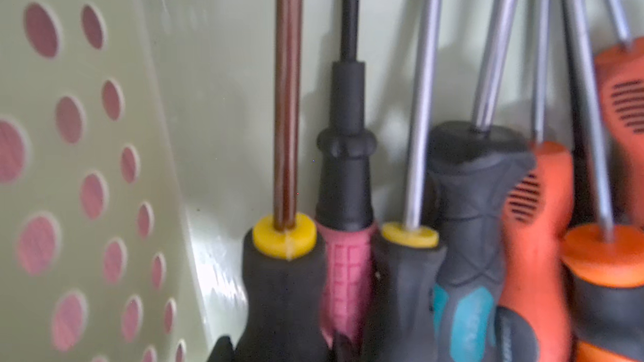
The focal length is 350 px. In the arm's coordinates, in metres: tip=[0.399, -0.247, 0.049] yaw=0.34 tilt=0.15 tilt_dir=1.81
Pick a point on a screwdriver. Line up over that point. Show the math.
Screwdriver: at (397, 339)
Going straight down, the gripper lands at: (287, 342)
Gap right in the picture ≈ 0.029 m
Gap up in the picture ≈ 0.006 m
Picture right, in the arm's axes = (cos(yaw), sin(yaw)) = (cos(0.34), sin(0.34)) = (0.943, 0.333)
Picture up, in the arm's axes = (-sin(yaw), cos(yaw)) = (-0.333, 0.943)
Move = gap right · picture right + gap up · picture up = 0.029 · (0.943, 0.333) + 0.006 · (-0.333, 0.943) = (0.025, 0.015) m
New position = tip + move = (0.399, -0.247) + (0.025, 0.015) = (0.424, -0.232) m
Length of the move = √(0.025² + 0.015²) = 0.029 m
Already lined up (within 0.02 m)? 0.029 ≥ 0.02, so no
